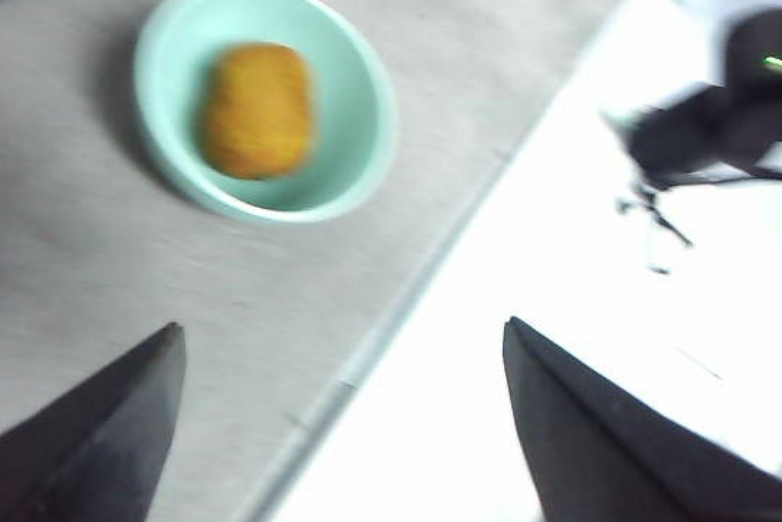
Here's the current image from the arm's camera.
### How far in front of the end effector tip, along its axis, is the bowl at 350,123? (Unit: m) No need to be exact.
0.22 m

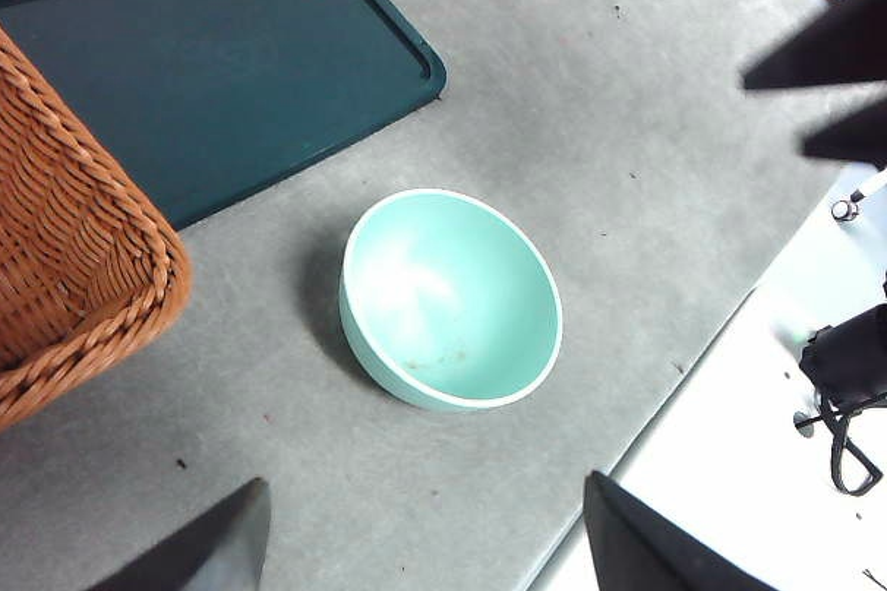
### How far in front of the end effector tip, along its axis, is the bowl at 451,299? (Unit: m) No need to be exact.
0.27 m

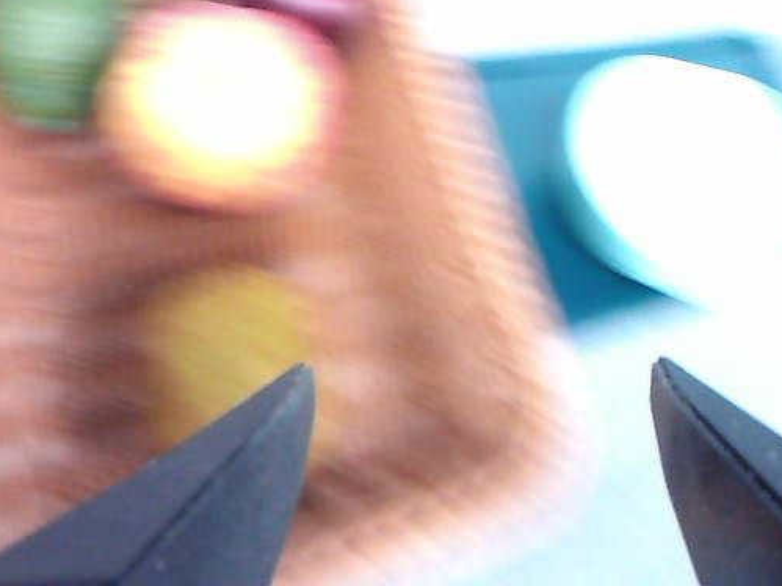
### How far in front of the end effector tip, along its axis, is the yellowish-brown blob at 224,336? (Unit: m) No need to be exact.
0.09 m

